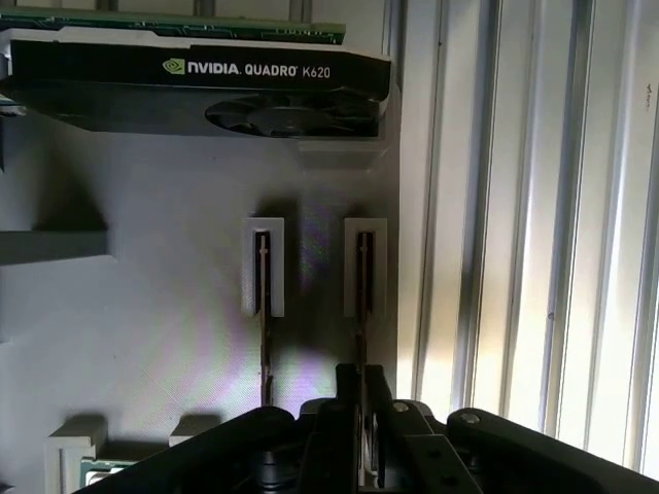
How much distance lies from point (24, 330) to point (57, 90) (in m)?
0.116

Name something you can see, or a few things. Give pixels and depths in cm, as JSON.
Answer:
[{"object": "ribbed metal table", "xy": [534, 206], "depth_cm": 17.2}, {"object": "grey holder block", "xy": [249, 280], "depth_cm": 14.6}, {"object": "graphics card", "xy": [206, 89], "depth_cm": 8.9}, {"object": "ram", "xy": [361, 293], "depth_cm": 14.9}]

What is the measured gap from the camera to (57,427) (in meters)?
0.164

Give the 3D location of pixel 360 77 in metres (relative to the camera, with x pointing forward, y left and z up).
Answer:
(0.092, -0.007, 0.039)

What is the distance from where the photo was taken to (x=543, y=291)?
0.572 ft

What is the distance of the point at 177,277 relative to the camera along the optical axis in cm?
16.2

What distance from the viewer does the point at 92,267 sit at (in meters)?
0.161

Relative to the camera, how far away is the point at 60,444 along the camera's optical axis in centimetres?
15.5

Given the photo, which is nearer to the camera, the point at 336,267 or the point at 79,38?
the point at 79,38

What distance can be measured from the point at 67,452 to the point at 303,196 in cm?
13.5

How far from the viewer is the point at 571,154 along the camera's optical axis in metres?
0.171

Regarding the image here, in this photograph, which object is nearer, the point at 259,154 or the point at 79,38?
the point at 79,38

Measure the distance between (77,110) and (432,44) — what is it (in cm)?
13.3

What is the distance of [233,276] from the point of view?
0.163 meters

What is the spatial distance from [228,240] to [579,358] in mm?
159

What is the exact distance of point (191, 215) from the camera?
0.161 m

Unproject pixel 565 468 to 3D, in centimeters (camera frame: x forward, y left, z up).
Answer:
(8.2, -4.8, -4.4)
